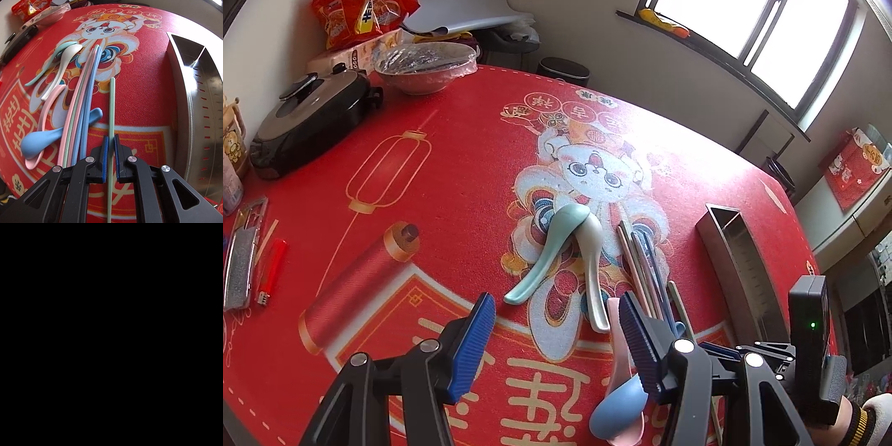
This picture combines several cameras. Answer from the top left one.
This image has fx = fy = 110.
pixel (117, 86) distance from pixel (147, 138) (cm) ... 8.3
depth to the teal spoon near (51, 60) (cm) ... 17.7
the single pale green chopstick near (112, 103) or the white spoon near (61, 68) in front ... single pale green chopstick
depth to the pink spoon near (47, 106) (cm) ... 13.4
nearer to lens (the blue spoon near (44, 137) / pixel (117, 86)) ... blue spoon near (44, 137)
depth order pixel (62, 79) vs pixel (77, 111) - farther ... pixel (62, 79)
